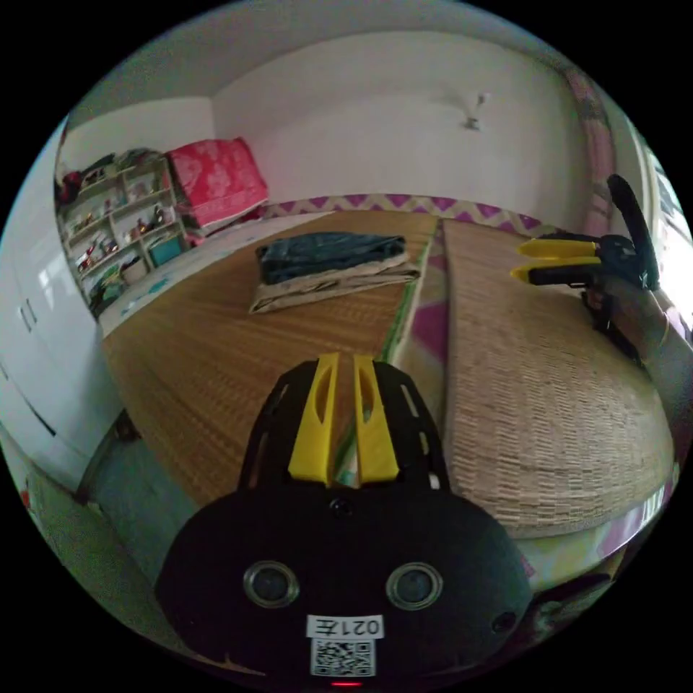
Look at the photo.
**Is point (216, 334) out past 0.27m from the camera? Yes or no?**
yes

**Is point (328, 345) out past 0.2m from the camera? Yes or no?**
yes

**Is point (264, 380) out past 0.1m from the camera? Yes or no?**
yes

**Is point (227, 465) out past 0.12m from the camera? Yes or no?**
yes

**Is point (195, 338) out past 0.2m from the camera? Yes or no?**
yes

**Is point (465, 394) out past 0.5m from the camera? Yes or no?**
no

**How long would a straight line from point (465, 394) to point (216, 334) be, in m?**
0.503m

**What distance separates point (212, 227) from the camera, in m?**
1.431m

